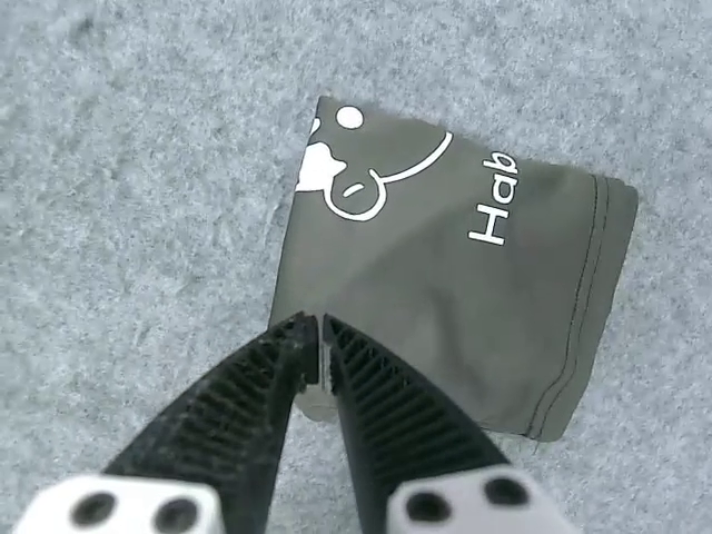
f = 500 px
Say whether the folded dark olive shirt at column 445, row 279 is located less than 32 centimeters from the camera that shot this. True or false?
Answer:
True.
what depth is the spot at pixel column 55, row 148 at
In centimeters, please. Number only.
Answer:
22.7
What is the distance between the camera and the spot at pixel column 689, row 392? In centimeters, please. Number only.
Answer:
31.4
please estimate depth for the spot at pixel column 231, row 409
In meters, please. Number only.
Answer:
0.097
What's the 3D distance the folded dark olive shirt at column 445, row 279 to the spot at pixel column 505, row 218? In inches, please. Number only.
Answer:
1.6
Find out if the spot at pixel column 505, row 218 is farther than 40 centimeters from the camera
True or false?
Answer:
False.
